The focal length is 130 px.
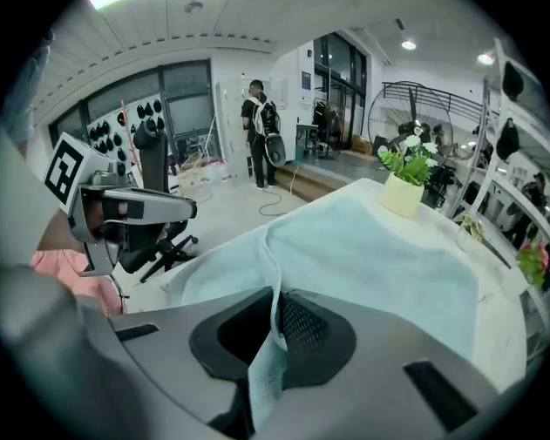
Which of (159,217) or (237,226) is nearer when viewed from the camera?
(159,217)

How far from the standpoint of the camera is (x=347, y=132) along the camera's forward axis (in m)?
4.173

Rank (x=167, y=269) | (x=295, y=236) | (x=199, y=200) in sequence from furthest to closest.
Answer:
1. (x=199, y=200)
2. (x=167, y=269)
3. (x=295, y=236)

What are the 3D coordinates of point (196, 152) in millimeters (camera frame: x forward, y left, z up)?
(2221, 1537, 1325)

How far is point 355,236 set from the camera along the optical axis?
17.2 centimetres

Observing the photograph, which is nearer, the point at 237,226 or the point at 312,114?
the point at 237,226

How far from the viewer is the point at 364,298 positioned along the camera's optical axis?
0.114m

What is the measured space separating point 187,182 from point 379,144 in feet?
21.548

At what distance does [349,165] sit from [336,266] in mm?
2967

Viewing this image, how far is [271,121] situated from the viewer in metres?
1.602

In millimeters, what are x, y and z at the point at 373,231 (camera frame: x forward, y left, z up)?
(205, -179, -20)

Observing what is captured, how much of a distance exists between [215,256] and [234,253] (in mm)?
25

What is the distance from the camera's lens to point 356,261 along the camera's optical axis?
14.2 centimetres

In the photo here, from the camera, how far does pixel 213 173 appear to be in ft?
7.050

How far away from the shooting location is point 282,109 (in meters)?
2.105

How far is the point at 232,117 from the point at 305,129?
171.9 cm

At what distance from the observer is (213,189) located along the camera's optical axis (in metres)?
2.246

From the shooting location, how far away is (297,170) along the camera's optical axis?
2.357 m

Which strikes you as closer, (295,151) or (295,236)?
(295,236)

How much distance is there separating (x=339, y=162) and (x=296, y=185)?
1.436 meters

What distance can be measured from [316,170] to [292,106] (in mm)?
1631

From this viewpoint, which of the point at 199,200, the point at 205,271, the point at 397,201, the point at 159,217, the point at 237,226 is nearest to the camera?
the point at 159,217

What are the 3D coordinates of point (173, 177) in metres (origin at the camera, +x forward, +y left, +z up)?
(2.040, 1.866, 0.800)
